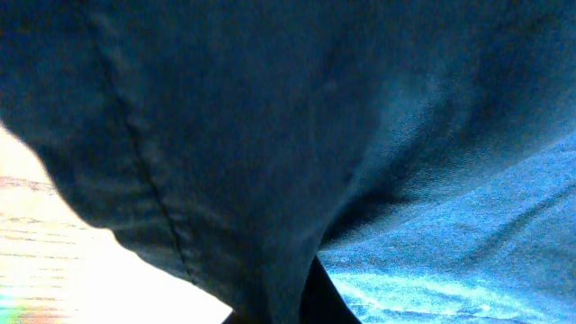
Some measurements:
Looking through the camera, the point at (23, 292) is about 10.3cm away.
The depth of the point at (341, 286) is 12.5cm.
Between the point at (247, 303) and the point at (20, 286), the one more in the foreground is the point at (247, 303).
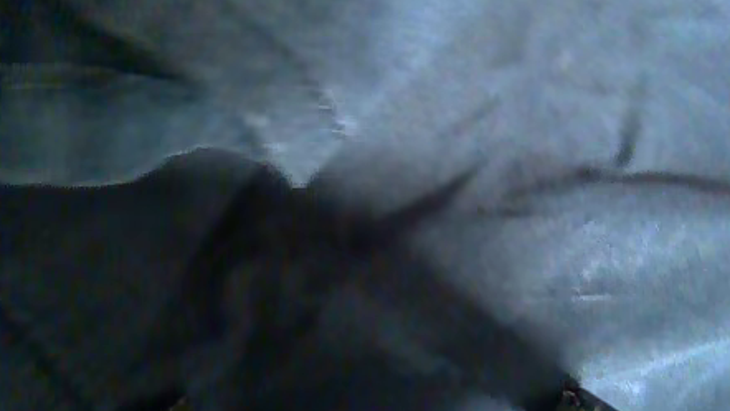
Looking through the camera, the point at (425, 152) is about 10.7cm away.
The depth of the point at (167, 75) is 10.3cm.
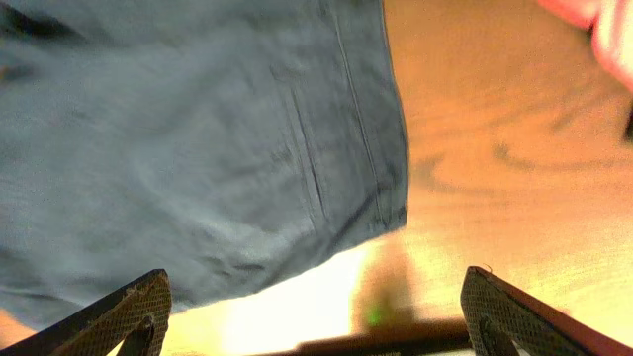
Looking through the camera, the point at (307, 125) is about 30.6cm away.
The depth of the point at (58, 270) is 36.8cm.
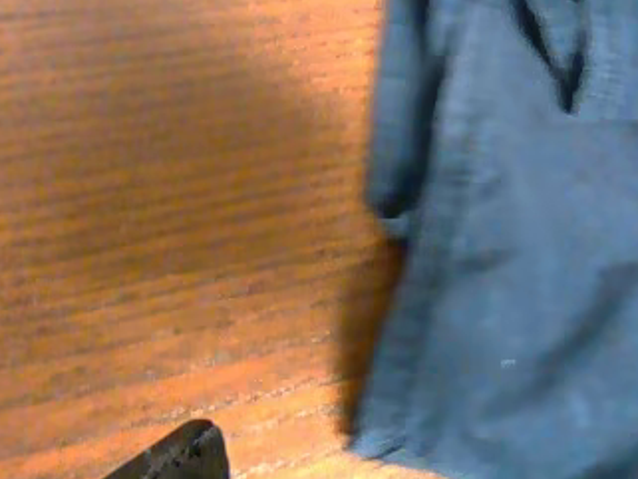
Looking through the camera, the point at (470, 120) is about 22.3cm away.
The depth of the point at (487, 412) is 20.6cm.
